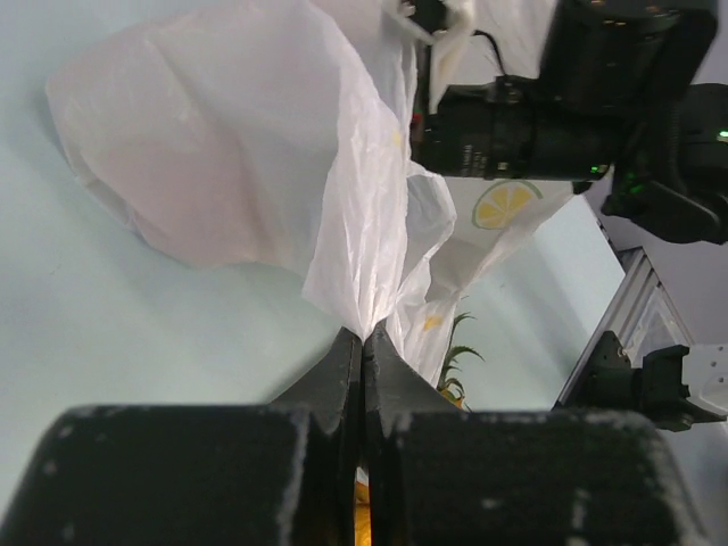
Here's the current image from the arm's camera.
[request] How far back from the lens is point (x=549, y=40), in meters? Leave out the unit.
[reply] 0.223
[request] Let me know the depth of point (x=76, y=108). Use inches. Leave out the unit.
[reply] 11.6
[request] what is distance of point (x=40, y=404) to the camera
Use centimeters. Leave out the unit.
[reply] 28.2
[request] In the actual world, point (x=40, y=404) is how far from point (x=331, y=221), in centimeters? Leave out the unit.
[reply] 26.7
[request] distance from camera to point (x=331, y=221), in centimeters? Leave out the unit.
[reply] 13.4
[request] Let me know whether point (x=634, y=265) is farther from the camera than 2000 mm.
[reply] No.
